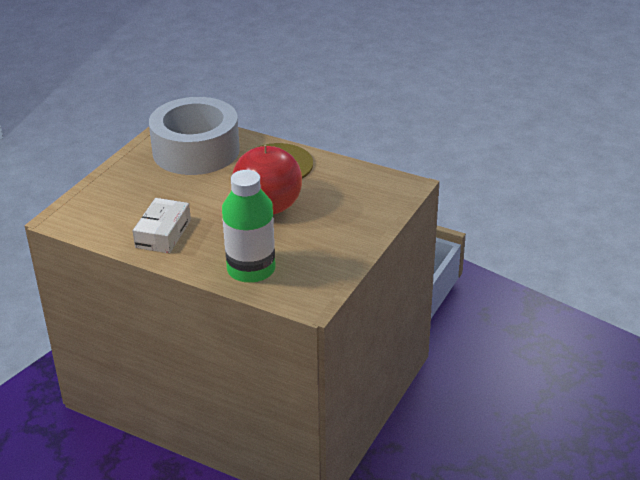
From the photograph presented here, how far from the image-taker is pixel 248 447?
1.280 meters

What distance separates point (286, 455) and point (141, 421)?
0.707 feet

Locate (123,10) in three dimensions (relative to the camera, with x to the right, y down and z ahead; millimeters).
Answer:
(-826, -965, 4546)

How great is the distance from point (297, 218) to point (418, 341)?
0.280 meters

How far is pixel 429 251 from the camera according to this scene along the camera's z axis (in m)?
1.364

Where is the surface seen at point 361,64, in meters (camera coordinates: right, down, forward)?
(0.159, -0.670, 4.132)

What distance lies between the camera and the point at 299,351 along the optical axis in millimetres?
1141

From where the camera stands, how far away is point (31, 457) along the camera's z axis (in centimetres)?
135.8

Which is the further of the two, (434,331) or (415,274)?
(434,331)

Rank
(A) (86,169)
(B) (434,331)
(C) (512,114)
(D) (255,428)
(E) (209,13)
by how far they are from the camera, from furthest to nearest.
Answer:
(E) (209,13) → (C) (512,114) → (A) (86,169) → (B) (434,331) → (D) (255,428)

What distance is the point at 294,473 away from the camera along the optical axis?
1.265m

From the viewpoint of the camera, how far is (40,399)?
144.0cm

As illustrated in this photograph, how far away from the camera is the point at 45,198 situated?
3436 millimetres

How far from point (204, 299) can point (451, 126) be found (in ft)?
8.832

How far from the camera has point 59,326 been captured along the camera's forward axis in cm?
133.1

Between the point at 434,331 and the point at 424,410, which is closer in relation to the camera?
the point at 424,410

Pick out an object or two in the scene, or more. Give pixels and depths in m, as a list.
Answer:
- box (162, 225): 1.212 m

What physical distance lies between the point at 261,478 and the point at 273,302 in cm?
27.4
